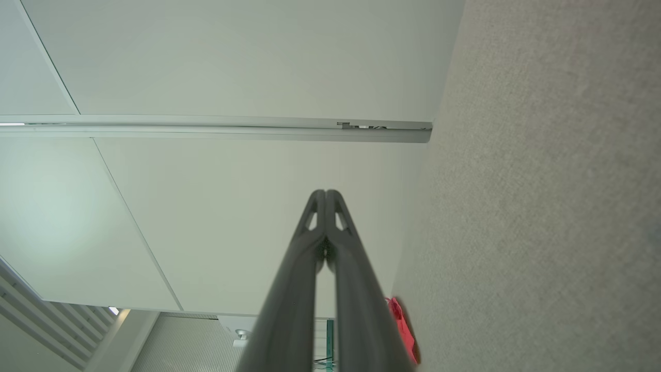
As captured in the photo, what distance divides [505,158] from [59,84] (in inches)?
40.13

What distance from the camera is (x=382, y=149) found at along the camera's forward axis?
743 mm

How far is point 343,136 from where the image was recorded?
0.723m

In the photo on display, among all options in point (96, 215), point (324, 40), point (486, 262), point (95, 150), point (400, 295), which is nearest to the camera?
point (486, 262)

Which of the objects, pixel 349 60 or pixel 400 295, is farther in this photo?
pixel 349 60

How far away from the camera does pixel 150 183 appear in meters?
0.832

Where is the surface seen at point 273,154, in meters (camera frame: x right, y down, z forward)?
(-0.168, -0.090, 0.761)

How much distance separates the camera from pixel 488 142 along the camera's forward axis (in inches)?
8.93

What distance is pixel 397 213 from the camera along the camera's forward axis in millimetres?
884

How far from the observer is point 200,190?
846 millimetres

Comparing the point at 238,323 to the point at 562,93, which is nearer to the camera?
the point at 562,93

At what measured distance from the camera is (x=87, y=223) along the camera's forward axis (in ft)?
3.084

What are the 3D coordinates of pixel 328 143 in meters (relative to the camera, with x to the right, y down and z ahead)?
(-0.003, -0.119, 0.737)

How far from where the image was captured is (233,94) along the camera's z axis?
66.2cm

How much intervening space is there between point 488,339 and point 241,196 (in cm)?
77.8

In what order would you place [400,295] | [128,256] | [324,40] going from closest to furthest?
1. [400,295]
2. [324,40]
3. [128,256]

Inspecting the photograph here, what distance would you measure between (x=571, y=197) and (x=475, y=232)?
10.5 centimetres

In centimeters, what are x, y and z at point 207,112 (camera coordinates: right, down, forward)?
(-33.5, -19.6, 69.3)

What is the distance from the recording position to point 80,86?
25.79 inches

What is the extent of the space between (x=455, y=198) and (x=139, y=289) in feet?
4.753

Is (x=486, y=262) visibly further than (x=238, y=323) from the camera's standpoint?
No

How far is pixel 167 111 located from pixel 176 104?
0.125ft

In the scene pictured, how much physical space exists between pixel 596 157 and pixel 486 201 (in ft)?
0.332
